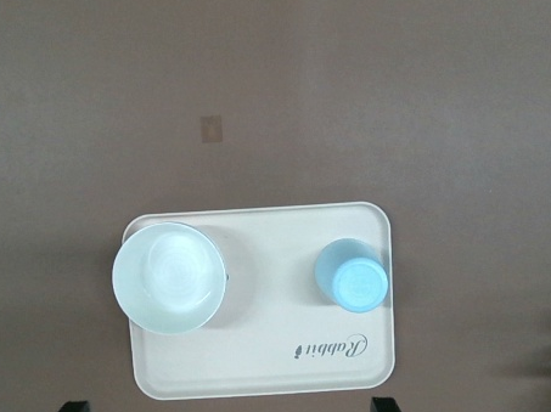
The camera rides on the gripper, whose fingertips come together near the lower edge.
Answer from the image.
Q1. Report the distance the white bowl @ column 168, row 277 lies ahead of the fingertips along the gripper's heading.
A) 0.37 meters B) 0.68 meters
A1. A

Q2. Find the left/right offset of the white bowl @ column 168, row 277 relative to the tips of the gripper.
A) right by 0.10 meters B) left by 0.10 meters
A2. B

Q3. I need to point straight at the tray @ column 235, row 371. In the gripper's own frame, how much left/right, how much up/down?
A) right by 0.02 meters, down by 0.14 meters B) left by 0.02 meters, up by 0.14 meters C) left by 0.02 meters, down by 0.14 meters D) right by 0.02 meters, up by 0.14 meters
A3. C

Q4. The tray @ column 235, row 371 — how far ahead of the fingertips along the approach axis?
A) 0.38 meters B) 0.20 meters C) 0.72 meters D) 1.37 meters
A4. A

